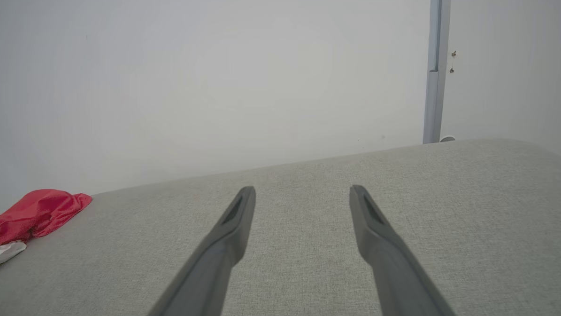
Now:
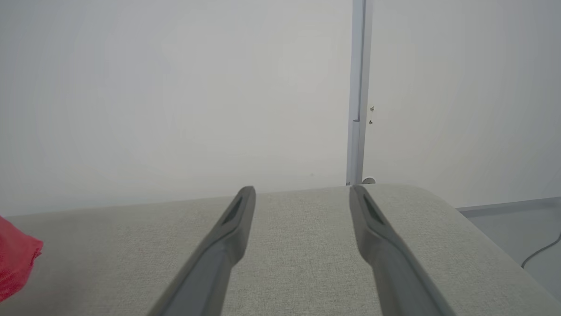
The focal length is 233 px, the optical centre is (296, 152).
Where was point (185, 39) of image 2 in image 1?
[245, 5]
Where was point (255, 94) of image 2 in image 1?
[319, 53]
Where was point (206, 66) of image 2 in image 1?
[267, 30]
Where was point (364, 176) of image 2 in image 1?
[442, 133]
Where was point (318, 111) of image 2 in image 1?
[389, 64]
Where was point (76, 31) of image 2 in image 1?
[146, 15]
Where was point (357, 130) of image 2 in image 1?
[434, 82]
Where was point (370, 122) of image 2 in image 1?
[451, 70]
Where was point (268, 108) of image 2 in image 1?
[333, 68]
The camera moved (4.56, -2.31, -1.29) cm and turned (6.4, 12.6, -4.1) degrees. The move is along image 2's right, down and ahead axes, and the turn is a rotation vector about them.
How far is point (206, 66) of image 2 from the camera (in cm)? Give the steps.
In image 1: (267, 30)
Lens distortion: small
Corrected for the turn = (267, 30) rotated by (-6.4, -12.6, 4.1) degrees = (224, 53)
Disparity in x = 224 - 206 = 18 px
Pixels from centre = 224 - 296 = -72 px
Depth = (focal length * move right - pixels from centre * move ahead) / disparity = (233 * 4.56 - (-72) * (-1.29)) / 18 = (1062.48 - 92.88) / 18 = 969.6 / 18 = 53.9 cm
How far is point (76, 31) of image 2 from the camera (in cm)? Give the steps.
In image 1: (146, 15)
Lens distortion: too large to triangulate
Depth ≈ 46.9 cm
